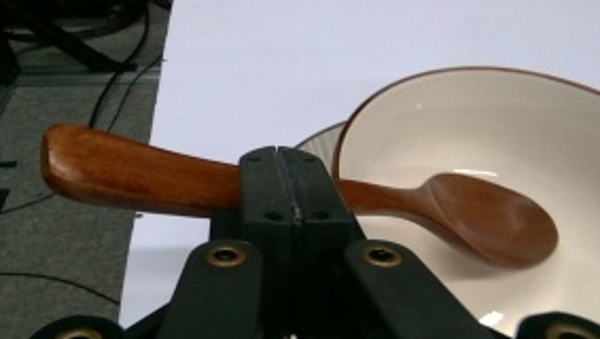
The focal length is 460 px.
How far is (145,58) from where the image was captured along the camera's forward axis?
54.31 inches

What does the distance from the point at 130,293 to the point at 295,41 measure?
20.1 centimetres

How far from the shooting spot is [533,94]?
0.178 m

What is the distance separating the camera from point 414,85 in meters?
0.173

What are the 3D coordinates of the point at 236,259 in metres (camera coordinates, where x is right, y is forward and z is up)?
(-0.011, 0.075, -0.015)

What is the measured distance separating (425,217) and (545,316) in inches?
3.80

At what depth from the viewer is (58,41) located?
121.3cm

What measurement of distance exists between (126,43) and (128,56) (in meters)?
0.071

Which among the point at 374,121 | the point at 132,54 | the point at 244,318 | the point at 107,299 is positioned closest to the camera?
the point at 244,318

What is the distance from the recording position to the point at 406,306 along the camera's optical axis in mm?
65

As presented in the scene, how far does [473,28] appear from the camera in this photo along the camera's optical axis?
1.104 feet

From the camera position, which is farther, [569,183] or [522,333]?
[569,183]

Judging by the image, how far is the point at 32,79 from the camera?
1271 millimetres

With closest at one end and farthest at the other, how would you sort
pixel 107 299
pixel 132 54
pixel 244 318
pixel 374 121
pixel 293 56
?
pixel 244 318
pixel 374 121
pixel 293 56
pixel 107 299
pixel 132 54

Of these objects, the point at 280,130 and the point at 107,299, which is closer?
the point at 280,130

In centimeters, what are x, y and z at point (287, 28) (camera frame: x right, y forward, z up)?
(-1.0, 32.4, 9.8)

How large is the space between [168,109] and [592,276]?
8.38 inches

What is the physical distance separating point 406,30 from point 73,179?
0.290 m

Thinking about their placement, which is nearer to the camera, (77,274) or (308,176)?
(308,176)

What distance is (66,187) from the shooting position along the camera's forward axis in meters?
0.082

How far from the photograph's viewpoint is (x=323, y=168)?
108 millimetres

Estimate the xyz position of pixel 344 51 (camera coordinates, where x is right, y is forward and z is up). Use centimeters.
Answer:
(2.8, 30.8, 7.6)

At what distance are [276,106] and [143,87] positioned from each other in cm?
112.3
